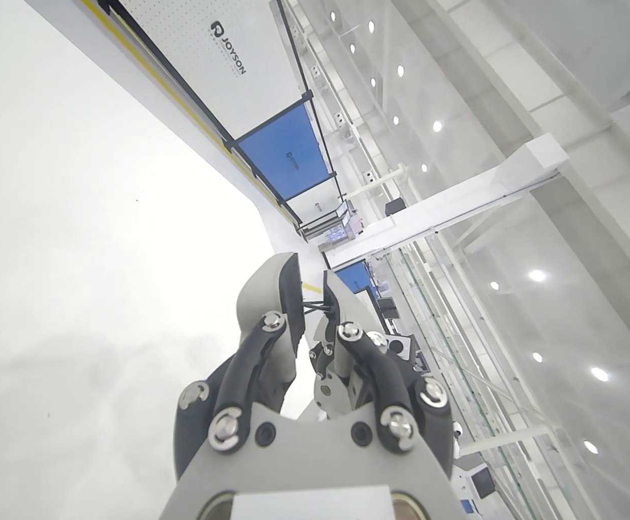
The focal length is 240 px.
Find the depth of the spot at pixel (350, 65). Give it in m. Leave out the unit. 6.0
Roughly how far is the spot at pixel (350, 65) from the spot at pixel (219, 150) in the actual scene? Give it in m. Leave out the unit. 5.7
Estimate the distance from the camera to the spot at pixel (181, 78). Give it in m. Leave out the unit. 1.8
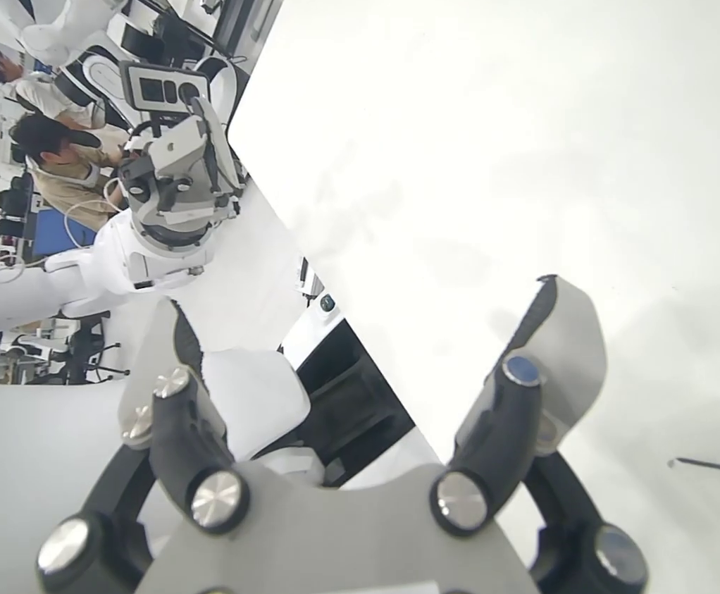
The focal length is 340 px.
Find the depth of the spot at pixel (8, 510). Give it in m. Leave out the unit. 0.3
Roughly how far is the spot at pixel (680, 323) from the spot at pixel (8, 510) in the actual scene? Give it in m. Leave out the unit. 0.5
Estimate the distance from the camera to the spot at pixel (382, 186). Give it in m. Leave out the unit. 0.3
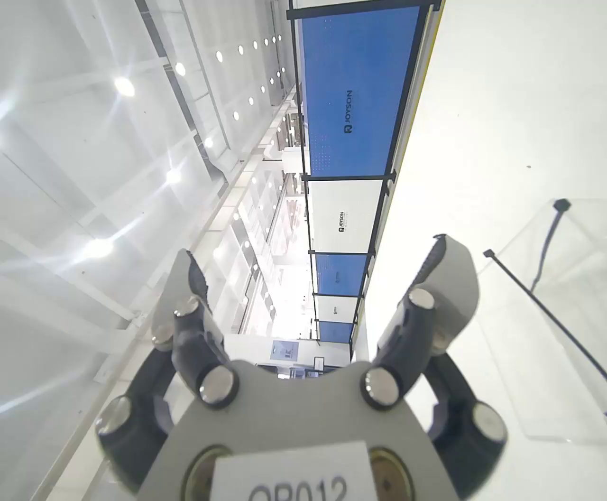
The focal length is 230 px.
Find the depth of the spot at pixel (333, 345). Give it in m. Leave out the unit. 4.9
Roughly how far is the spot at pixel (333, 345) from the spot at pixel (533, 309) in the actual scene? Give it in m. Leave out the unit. 5.3
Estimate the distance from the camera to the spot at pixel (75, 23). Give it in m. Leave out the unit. 3.0
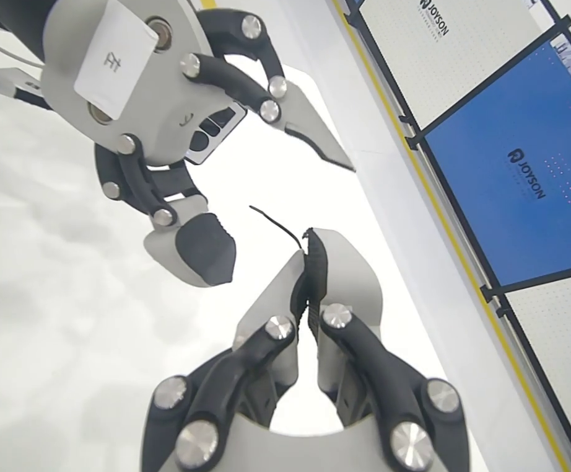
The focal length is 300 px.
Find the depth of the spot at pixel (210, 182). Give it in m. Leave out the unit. 0.4
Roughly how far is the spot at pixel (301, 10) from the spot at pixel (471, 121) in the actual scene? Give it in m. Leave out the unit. 1.5
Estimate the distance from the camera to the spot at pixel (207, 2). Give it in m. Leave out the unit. 1.6
